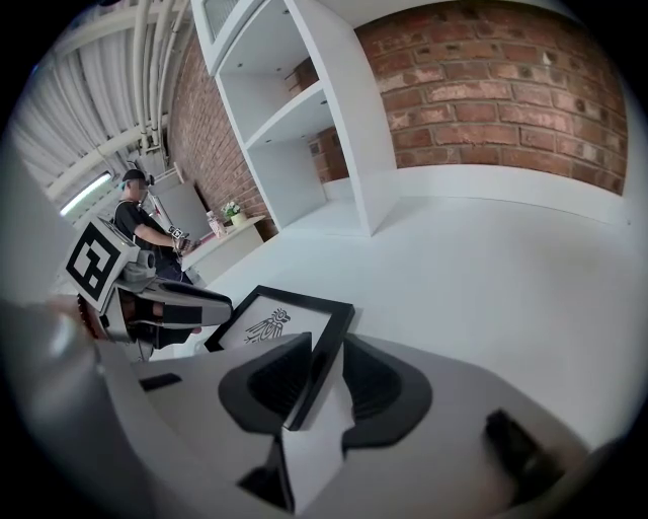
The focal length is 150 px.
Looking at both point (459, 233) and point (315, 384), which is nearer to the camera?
point (315, 384)

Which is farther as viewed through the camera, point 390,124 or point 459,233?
point 390,124

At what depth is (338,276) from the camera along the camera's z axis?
20.7cm

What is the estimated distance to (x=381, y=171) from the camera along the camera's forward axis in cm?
27.2

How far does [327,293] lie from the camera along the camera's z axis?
186 mm

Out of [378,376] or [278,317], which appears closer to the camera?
[378,376]

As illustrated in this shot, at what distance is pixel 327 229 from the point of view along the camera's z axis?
32.0 cm

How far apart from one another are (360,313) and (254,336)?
0.120 m

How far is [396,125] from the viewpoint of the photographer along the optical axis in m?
0.339

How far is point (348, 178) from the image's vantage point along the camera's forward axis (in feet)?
1.504

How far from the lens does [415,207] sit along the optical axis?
0.310 meters

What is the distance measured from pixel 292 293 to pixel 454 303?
0.180m

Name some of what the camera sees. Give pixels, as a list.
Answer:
- person [141,219]

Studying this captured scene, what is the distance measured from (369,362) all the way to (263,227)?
1245 mm

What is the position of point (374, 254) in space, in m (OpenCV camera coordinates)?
(0.069, -0.005, 0.220)

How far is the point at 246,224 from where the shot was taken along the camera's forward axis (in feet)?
3.139

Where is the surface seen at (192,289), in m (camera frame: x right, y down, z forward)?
(-0.161, 0.037, 0.147)

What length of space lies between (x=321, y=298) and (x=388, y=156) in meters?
0.339
